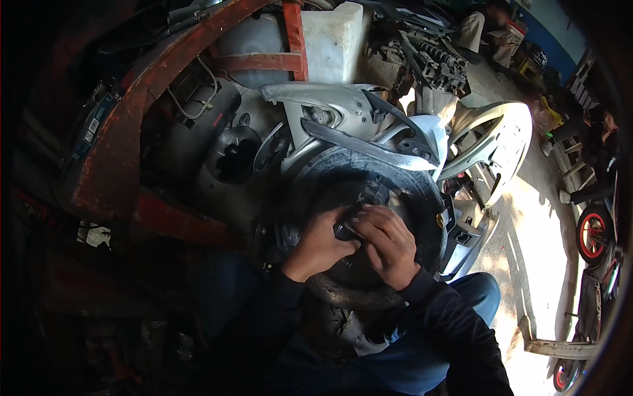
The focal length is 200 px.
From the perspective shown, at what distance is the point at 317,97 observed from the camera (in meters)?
0.637

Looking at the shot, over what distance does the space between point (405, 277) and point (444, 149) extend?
55.6 centimetres

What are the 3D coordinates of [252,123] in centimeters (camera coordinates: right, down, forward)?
(-32.8, -39.2, 89.1)

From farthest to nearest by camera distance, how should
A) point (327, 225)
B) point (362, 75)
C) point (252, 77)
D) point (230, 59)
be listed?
1. point (362, 75)
2. point (252, 77)
3. point (230, 59)
4. point (327, 225)

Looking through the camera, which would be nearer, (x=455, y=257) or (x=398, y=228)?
(x=398, y=228)

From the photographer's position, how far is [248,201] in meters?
0.766

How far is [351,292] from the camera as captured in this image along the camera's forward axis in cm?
52.9

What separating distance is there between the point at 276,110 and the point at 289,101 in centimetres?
36.4

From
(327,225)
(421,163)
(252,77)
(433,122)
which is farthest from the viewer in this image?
(252,77)

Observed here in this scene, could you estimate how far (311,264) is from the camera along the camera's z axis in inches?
10.50

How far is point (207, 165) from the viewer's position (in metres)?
0.800

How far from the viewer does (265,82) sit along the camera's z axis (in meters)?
0.861

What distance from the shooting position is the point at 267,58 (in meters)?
0.672

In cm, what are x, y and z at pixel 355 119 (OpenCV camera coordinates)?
(13.0, -30.8, 68.8)

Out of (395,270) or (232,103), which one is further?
(232,103)

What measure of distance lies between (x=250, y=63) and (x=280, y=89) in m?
0.311

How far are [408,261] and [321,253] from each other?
122mm

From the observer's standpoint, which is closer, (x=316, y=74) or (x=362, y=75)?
(x=316, y=74)

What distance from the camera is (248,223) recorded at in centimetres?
74.5

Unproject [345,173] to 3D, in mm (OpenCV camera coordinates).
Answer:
(82, -101, 657)

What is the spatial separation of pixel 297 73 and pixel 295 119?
0.313m

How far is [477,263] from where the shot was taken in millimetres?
694

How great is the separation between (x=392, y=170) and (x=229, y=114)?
2.273 ft
